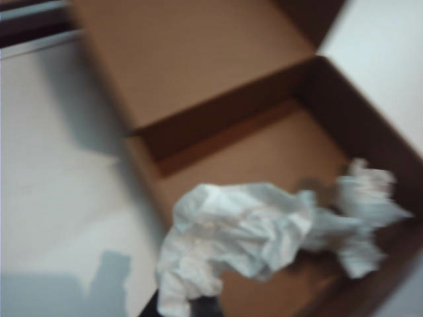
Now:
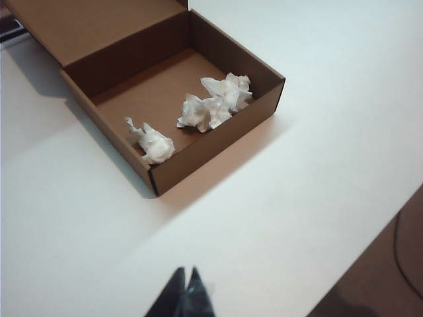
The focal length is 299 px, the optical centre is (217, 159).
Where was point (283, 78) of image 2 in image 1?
out of view
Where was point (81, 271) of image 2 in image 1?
out of view
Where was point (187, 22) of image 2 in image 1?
[306, 67]
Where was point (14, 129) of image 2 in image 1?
[32, 206]
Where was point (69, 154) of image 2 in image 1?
[119, 266]
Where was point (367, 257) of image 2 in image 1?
out of view
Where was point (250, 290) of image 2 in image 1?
out of view
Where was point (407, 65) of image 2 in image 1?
out of view
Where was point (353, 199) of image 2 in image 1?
out of view
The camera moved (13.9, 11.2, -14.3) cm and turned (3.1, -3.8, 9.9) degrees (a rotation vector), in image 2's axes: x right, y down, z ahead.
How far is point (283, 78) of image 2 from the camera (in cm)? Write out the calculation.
Match in image 1: out of view, so can't triangulate
Depth ≈ 36.9 cm
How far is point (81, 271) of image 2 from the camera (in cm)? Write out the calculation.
Match in image 1: out of view, so can't triangulate
Depth ≈ 30.4 cm
